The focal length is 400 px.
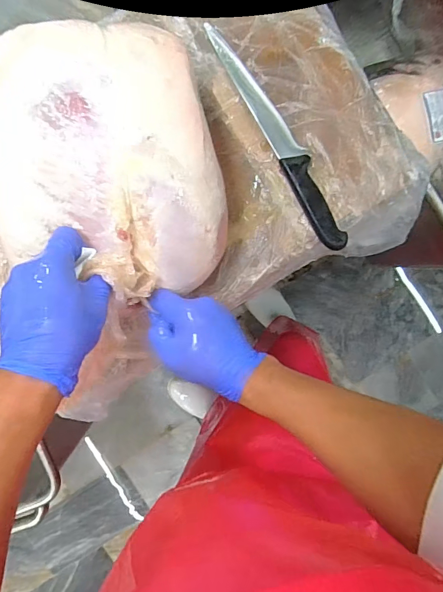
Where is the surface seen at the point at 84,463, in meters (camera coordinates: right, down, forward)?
(-0.451, 0.550, 1.302)

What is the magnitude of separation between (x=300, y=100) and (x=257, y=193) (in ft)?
0.431

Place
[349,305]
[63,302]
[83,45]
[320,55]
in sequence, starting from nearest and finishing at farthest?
1. [63,302]
2. [83,45]
3. [320,55]
4. [349,305]

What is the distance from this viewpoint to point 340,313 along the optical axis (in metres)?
1.278

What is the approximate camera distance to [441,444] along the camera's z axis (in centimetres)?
30.0

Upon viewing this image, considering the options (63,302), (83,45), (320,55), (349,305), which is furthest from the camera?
(349,305)

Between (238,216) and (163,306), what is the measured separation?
7.41 inches

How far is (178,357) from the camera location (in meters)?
0.406

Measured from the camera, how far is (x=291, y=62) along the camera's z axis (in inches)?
20.37

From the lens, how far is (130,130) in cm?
36.3

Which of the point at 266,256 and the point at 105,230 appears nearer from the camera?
the point at 105,230

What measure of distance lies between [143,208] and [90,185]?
0.051 meters

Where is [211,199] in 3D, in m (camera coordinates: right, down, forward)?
(-0.010, -0.098, 0.403)

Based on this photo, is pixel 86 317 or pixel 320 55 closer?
pixel 86 317

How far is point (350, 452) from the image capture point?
32.8 centimetres

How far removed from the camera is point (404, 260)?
127.0 centimetres

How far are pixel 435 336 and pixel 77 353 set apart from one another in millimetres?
1238

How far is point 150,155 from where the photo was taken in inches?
14.51

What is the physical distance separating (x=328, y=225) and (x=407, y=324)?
2.947 ft

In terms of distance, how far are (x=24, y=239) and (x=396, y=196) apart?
1.467ft

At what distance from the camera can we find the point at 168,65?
1.245 ft

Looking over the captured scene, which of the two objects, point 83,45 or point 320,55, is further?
point 320,55

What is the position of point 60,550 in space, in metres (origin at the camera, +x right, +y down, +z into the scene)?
(-0.523, 0.827, 1.290)
